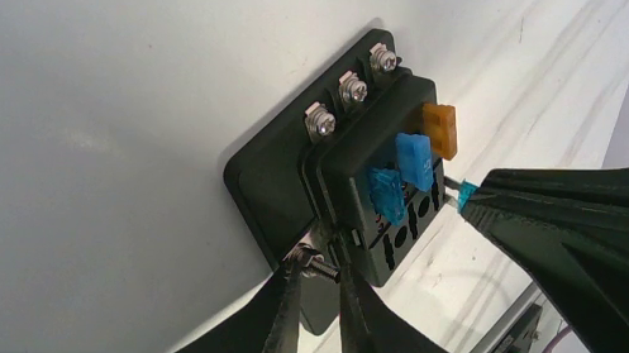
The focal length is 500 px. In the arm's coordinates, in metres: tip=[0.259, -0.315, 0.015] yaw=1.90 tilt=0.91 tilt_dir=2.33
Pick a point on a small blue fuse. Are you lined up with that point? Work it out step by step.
Small blue fuse: at (413, 147)
Where the gripper would land if it went straight down: (287, 263)
Offset right in the image ≈ 0.033 m
Offset up in the image ≈ 0.033 m
Image right, in the arm's axes = (cos(yaw), sin(yaw)) = (cos(1.90), sin(1.90)) = (-0.323, 0.946)
Image up, in the arm's axes = (-sin(yaw), cos(yaw)) = (-0.946, -0.323)
Move = offset right * image right + offset up * image up = 0.033 * (-0.323, 0.946) + 0.033 * (-0.946, -0.323) = (-0.042, 0.021) m
New position = tip + move = (0.259, -0.315) + (-0.042, 0.021) = (0.217, -0.294) m
Length of the move = sqrt((-0.042)^2 + 0.021^2) = 0.047 m
Lined up (within 0.02 m)? 0.047 >= 0.02, so no
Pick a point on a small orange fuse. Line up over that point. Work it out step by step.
Small orange fuse: at (438, 115)
Where the gripper would land if it went straight down: (287, 263)
Offset right in the image ≈ 0.047 m
Offset up in the image ≈ 0.039 m
Image right, in the arm's axes = (cos(yaw), sin(yaw)) = (cos(1.90), sin(1.90)) = (-0.323, 0.946)
Image up, in the arm's axes = (-sin(yaw), cos(yaw)) = (-0.946, -0.323)
Move = offset right * image right + offset up * image up = 0.047 * (-0.323, 0.946) + 0.039 * (-0.946, -0.323) = (-0.052, 0.032) m
New position = tip + move = (0.259, -0.315) + (-0.052, 0.032) = (0.207, -0.283) m
Length of the move = sqrt((-0.052)^2 + 0.032^2) = 0.061 m
Lined up before the move (within 0.02 m)? 0.061 >= 0.02, so no
